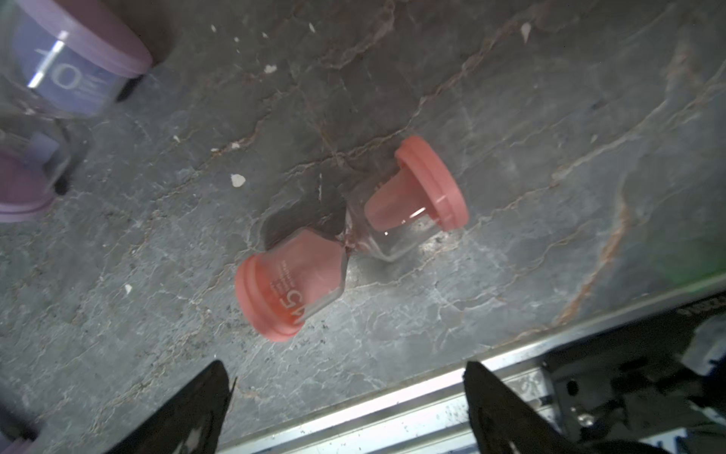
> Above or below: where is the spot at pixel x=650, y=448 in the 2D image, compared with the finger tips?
In the 2D image, the spot at pixel x=650, y=448 is below the finger tips.
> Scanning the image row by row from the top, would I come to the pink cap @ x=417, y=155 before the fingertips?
Yes.
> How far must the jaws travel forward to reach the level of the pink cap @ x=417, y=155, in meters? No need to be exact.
Around 0.04 m to go.
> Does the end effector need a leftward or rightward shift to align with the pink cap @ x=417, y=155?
Pretty sure it's right.
